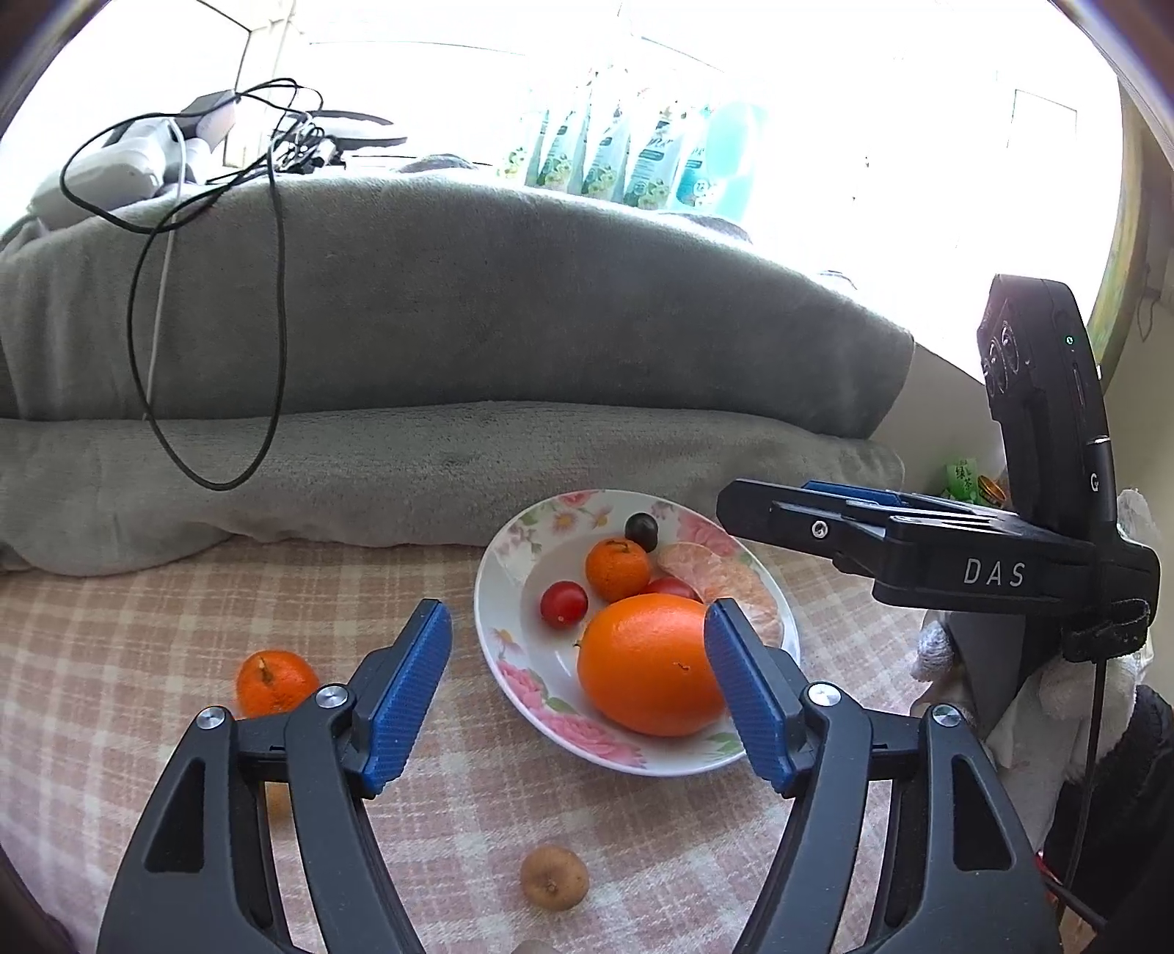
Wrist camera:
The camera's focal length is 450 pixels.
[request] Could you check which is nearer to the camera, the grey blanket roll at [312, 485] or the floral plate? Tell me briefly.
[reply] I'd say the grey blanket roll.
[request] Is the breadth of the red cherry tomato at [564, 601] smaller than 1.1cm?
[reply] no
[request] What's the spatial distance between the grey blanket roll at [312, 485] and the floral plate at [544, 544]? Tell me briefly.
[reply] Approximately 13.3cm.
